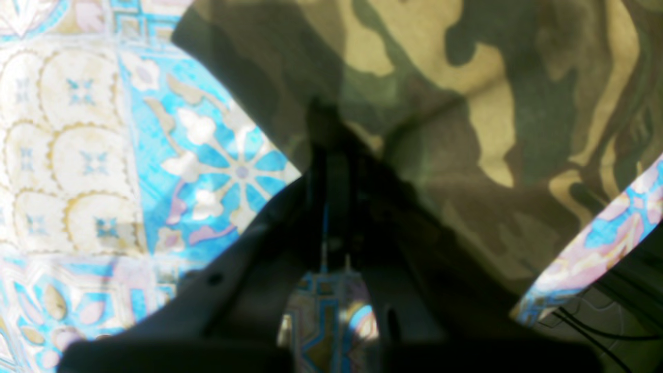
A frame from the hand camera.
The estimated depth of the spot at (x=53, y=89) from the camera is 11.0 cm.
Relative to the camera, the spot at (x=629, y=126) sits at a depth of 12.8 cm.
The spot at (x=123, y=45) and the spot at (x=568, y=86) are 18.6 cm apart.
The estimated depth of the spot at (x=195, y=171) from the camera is 12.3 cm.
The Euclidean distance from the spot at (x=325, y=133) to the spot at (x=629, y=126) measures 14.1 cm.
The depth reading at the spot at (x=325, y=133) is 11.5 cm.
